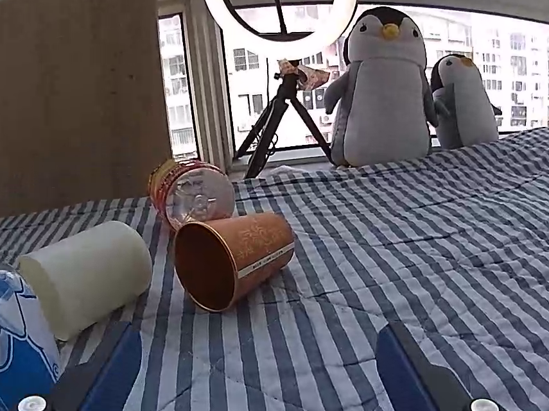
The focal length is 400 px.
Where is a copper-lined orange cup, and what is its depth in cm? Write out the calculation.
Position in the image: (203, 256)
Edges: (176, 270), (292, 256)
Span in the image = √((292 − 176)² + (270 − 256)²) = 117 px
Physical span ≈ 9.8 cm
Distance = focal length × physical span ÷ span in the image = 400 × 9.8 ÷ 117 = 33.5 cm
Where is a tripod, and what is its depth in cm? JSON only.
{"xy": [278, 106], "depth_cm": 60.0}
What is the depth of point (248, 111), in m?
0.709
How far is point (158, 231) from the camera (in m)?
0.462
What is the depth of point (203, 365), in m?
0.242
